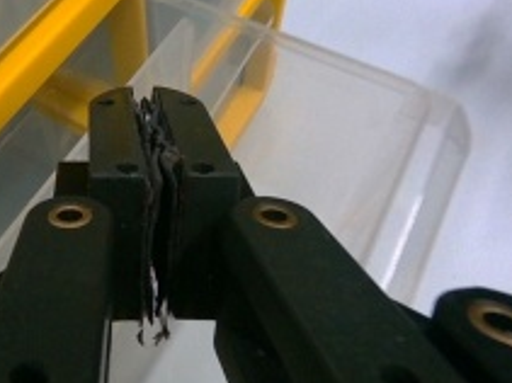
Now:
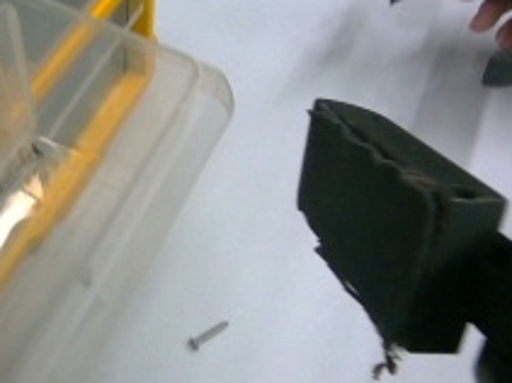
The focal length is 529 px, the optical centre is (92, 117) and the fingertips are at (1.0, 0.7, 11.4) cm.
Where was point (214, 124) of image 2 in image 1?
[449, 162]
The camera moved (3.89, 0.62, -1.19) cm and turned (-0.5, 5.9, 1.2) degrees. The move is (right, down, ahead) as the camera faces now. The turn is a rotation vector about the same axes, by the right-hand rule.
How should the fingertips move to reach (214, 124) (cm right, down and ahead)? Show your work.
In image 1: (449, 162)
Lens distortion: small
With the camera's turn undone = (449, 162) rotated by (0.5, -5.9, -1.2) degrees = (375, 148)
Shift in x = 375 - 214 = 161 px
Pixels from centre = 375 - 92 = 283 px
Depth = (focal length * move right - pixels from centre * move ahead) / shift = (529 * 3.89 - 283 * (-1.19)) / 161 = (2057.81 - (-336.77)) / 161 = 2394.58 / 161 = 14.9 cm
Right of the camera = (x - centre x) * depth / focal length = (214 - 92) * 14.9 / 529 = 3.4 cm
Down from the camera = (y - centre y) * depth / focal length = (124 - 117) * 14.9 / 529 = 0.2 cm
From the fingertips = (right, down, depth) - fingertips = (3.4, 0.2, 14.9) - (1.0, 0.7, 11.4) = (2.4, -0.5, 3.5) cm
If I closed now, would that point be between the fingertips? no
